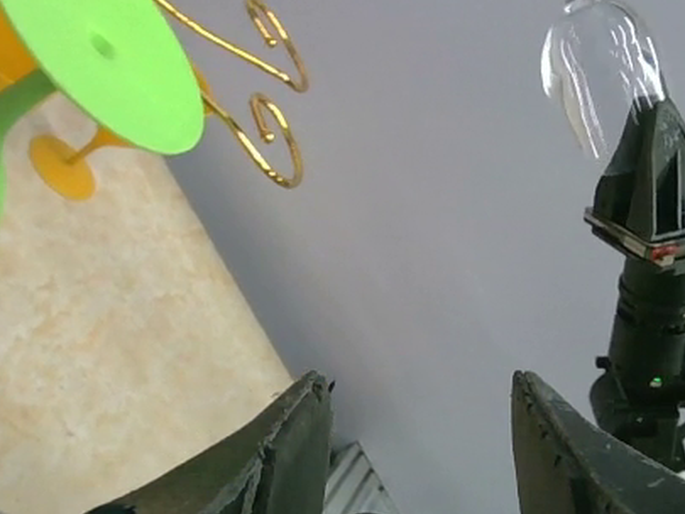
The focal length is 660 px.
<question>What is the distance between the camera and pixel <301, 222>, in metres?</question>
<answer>Pixel <301, 222> sits about 0.902 m away.</answer>
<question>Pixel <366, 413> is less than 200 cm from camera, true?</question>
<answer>Yes</answer>
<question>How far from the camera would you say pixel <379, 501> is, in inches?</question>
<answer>It's about 35.4 in away.</answer>
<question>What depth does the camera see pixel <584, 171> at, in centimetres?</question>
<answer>The camera is 77.1 cm from pixel <584, 171>.</answer>
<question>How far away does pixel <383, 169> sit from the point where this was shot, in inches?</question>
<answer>Pixel <383, 169> sits about 33.7 in away.</answer>
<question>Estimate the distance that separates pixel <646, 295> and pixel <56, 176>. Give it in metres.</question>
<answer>I'd say 0.563 m.</answer>
